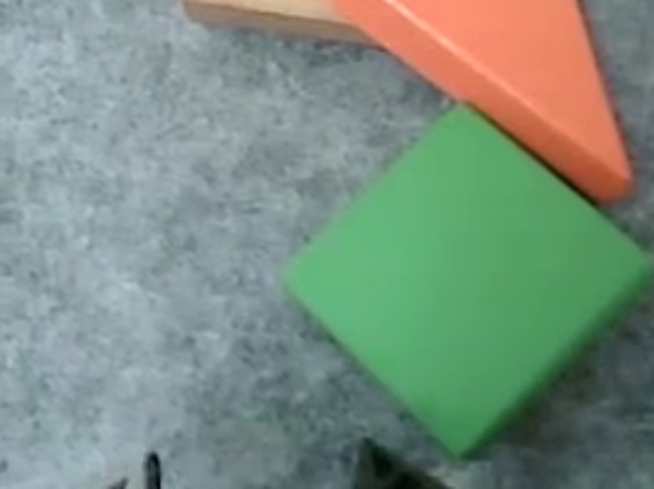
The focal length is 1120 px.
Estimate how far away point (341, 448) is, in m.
0.150
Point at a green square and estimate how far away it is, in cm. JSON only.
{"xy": [472, 277], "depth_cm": 13.9}
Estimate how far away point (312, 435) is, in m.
0.150
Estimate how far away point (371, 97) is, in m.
0.159
